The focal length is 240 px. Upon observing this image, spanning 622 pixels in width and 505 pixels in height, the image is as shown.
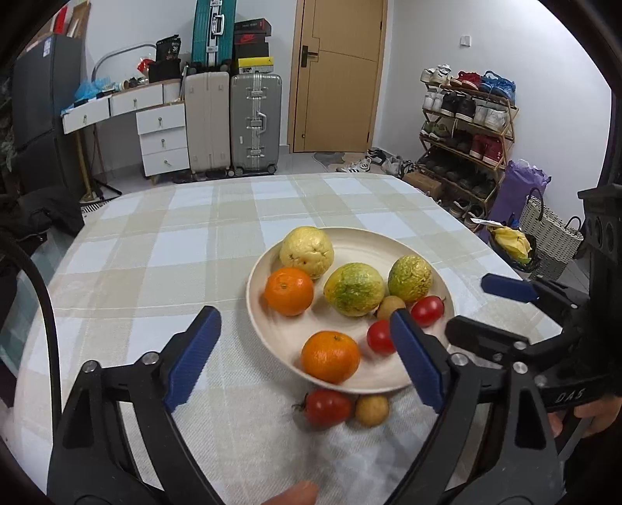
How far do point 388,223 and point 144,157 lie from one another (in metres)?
1.650

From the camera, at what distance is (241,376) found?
0.158m

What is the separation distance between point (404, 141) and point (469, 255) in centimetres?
208.4

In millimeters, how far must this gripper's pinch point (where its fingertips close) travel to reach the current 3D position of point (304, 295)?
64

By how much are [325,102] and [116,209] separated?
7.055 feet

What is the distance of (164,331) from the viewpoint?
7.02 inches

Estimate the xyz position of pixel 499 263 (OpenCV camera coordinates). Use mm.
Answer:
(318, 33, 295)

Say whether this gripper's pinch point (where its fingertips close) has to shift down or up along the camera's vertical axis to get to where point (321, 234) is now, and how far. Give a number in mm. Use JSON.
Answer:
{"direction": "up", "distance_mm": 43}

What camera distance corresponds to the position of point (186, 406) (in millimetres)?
129

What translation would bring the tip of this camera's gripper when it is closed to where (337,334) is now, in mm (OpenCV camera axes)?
(23, 29, 27)

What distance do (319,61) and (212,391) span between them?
2.358 m

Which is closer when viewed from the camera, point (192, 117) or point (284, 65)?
point (192, 117)

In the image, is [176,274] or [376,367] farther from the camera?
[176,274]

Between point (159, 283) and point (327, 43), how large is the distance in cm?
234.5

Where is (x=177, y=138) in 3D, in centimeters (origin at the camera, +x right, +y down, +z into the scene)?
(-85.3, -70.6, 132.2)

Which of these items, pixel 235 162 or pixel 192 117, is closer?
pixel 192 117

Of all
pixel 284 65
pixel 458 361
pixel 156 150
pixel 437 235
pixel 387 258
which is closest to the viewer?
pixel 458 361

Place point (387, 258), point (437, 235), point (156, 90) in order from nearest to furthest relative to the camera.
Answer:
point (387, 258) < point (437, 235) < point (156, 90)

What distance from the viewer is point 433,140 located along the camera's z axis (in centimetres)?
139.9

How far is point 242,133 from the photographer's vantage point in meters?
1.459

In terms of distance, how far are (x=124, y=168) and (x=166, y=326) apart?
7.030 feet

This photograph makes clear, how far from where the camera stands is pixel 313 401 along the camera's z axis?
126 mm

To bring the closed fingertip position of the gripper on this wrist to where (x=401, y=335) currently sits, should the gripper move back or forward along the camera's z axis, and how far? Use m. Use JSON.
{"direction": "back", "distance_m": 0.038}

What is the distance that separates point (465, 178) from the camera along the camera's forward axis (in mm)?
1261

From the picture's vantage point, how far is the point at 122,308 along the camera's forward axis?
0.613ft

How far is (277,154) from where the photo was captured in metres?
1.635

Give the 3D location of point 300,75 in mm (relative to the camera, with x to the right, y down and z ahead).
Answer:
(-40, -1495, 1741)
